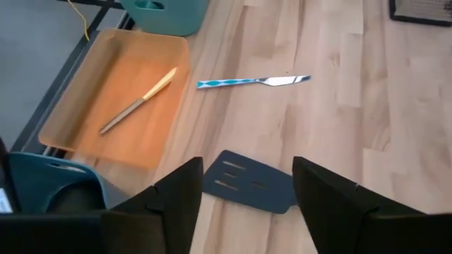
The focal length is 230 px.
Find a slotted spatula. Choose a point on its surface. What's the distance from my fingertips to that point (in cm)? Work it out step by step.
Where the fingertips would meet: pixel (249, 169), depth ≈ 11.0 cm
Slotted spatula: pixel (248, 181), depth ≈ 36.9 cm
Forward = object depth - fingertip depth = 36.9 - 11.0 = 25.9 cm
Right of the fingertips ≈ 2.4 cm
Down from the fingertips ≈ 6.6 cm
Straight-line distance = √(forward² + right² + down²) = √(25.9² + 2.4² + 6.6²) = 26.8 cm
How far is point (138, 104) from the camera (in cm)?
44.9
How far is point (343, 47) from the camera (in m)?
0.485
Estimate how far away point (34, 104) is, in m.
1.490
